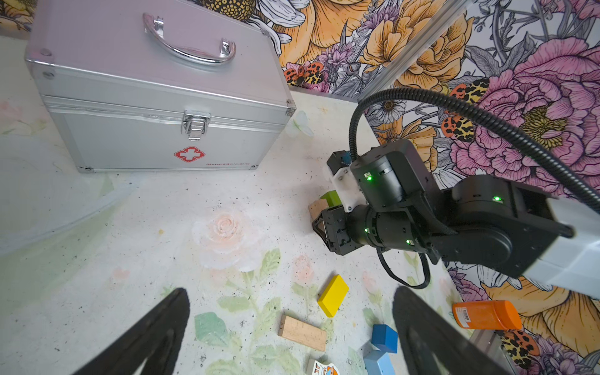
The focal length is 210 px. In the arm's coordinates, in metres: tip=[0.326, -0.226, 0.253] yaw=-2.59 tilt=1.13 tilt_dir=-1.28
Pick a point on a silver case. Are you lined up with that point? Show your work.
Silver case: pixel (119, 91)
Where the gripper would land if lowered vertically: (200, 323)
Error right in the image ≈ -0.133 m
Error up in the image ≈ 0.166 m
Image right, in the arm's axes = (cos(yaw), sin(yaw)) = (cos(-2.59), sin(-2.59)) = (-0.852, -0.524)
Image up, in the arm's axes = (-sin(yaw), cos(yaw)) = (0.524, -0.852)
Move = error right * image right + error up * image up = -0.133 * (-0.852, -0.524) + 0.166 * (0.524, -0.852) = (0.200, -0.072) m
New position = tip + move = (0.326, -0.226) + (0.200, -0.072) = (0.526, -0.298) m
Length of the move = sqrt(0.200^2 + (-0.072)^2) = 0.213 m
Lined up (within 0.02 m)? 0.213 >= 0.02, so no
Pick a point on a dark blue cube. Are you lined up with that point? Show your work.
Dark blue cube: pixel (384, 339)
Where the gripper would land if lowered vertically: (200, 323)
Error right in the image ≈ 0.299 m
Error up in the image ≈ -0.020 m
Image right, in the arm's axes = (cos(yaw), sin(yaw)) = (cos(-2.59), sin(-2.59)) = (-0.852, -0.524)
Image up, in the arm's axes = (-sin(yaw), cos(yaw)) = (0.524, -0.852)
Move = error right * image right + error up * image up = 0.299 * (-0.852, -0.524) + (-0.020) * (0.524, -0.852) = (-0.265, -0.140) m
New position = tip + move = (0.326, -0.226) + (-0.265, -0.140) = (0.061, -0.366) m
Length of the move = sqrt((-0.265)^2 + (-0.140)^2) = 0.300 m
Lined up (within 0.02 m)? 0.300 >= 0.02, so no
